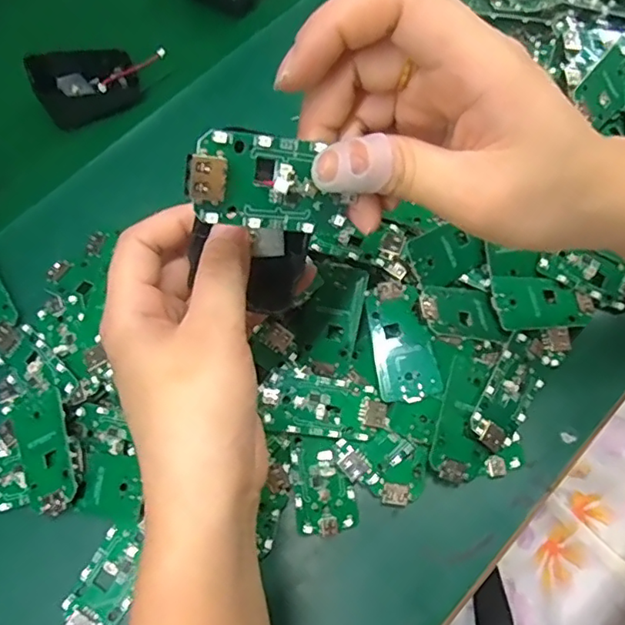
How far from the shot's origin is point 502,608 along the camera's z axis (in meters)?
0.335

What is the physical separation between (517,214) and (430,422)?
0.141 m

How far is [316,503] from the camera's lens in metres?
0.285

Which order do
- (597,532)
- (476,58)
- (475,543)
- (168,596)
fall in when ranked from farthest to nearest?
1. (597,532)
2. (475,543)
3. (168,596)
4. (476,58)

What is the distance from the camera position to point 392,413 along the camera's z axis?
0.960 feet

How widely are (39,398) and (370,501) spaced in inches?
7.35

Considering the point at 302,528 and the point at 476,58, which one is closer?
the point at 476,58

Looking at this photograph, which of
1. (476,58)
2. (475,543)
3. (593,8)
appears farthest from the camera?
(593,8)

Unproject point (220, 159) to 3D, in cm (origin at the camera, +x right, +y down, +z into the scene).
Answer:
(-2.8, -4.7, 17.0)

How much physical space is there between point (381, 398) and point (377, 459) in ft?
0.105

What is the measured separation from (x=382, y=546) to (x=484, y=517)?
5.4 cm

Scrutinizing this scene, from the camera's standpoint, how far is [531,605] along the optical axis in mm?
315

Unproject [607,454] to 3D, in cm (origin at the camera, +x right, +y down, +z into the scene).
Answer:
(18.1, 8.7, 34.0)

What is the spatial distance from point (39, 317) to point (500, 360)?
0.856ft

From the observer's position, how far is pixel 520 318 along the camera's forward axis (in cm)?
30.6

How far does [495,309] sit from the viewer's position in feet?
1.001

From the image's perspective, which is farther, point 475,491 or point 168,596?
point 475,491

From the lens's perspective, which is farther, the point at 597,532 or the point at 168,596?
the point at 597,532

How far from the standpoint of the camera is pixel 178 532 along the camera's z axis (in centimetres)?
18.3

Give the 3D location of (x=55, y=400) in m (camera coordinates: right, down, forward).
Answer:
(-0.139, 0.047, 0.299)

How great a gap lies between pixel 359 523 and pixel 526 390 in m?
0.114

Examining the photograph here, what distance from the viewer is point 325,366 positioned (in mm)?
305

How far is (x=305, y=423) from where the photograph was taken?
0.948 feet
